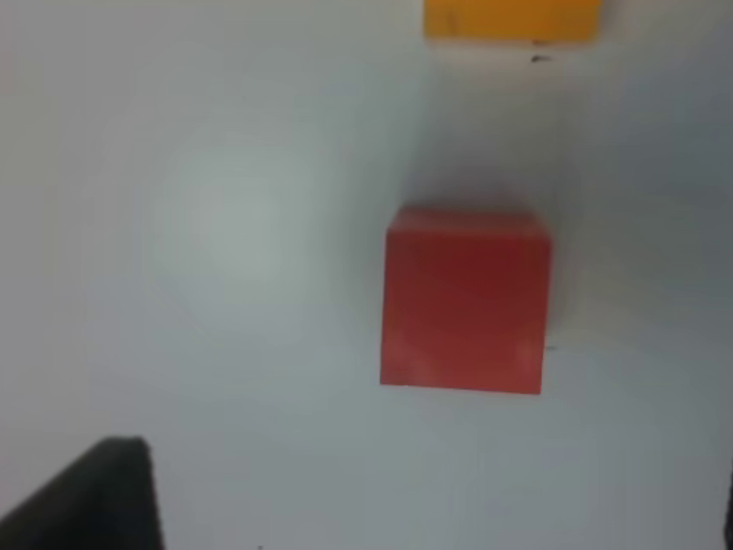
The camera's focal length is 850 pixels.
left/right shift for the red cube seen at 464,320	right 0.013 m
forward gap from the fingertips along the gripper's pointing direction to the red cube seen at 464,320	0.077 m
